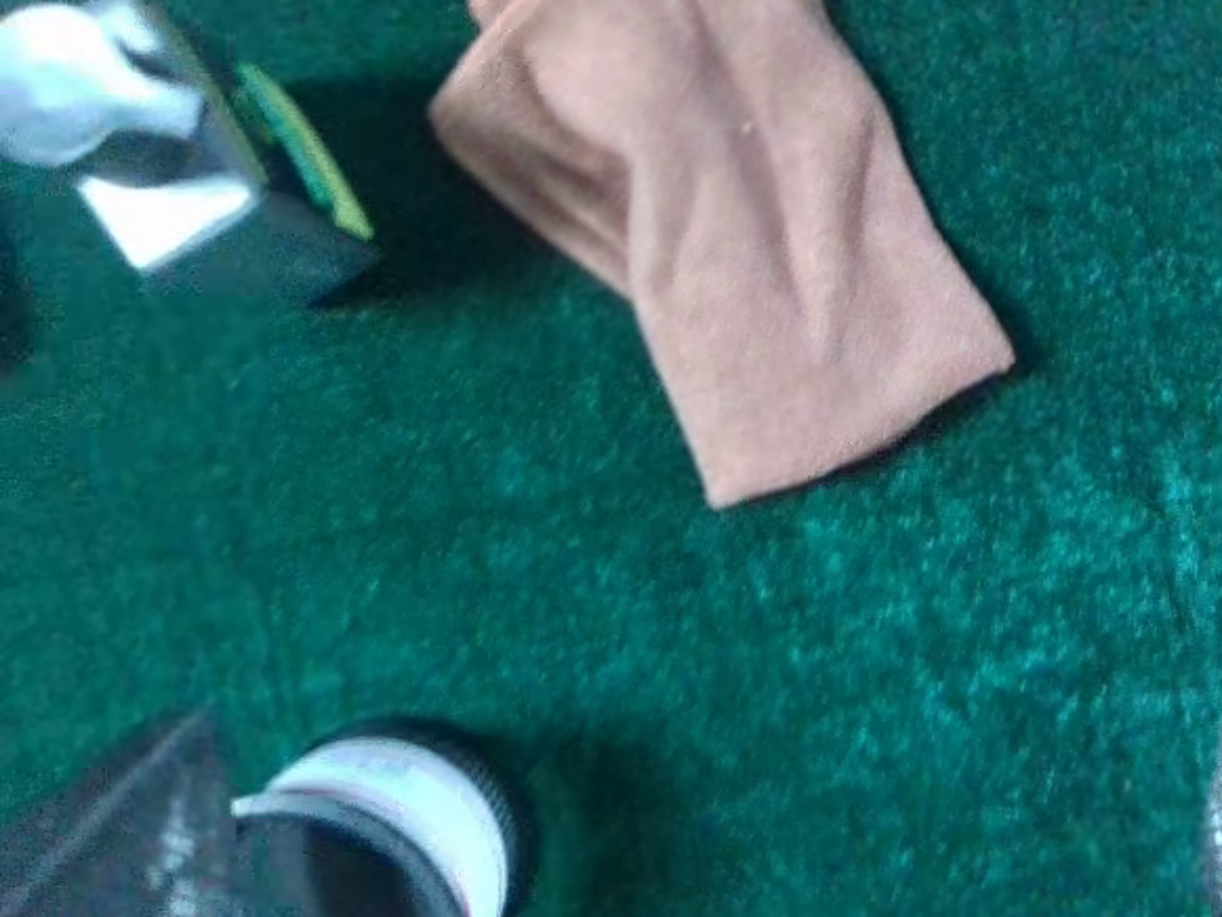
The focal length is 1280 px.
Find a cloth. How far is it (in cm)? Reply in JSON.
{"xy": [676, 116], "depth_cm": 34.9}
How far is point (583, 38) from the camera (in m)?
0.35
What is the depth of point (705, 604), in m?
0.40
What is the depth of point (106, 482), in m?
0.40
